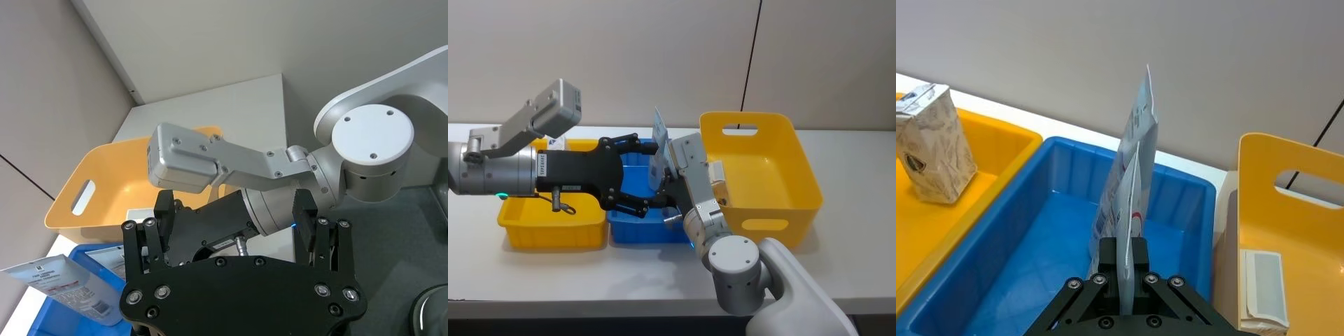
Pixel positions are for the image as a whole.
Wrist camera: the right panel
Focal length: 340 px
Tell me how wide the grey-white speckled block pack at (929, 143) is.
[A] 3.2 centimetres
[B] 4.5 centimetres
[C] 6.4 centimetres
[C]
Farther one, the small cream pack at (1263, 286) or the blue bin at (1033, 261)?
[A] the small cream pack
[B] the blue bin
[B]
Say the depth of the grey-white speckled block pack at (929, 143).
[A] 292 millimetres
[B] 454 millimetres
[A]
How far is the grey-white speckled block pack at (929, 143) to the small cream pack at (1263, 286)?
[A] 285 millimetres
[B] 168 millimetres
[A]
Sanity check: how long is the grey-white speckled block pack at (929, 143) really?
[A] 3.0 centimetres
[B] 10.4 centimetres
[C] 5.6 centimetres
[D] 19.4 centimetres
[B]
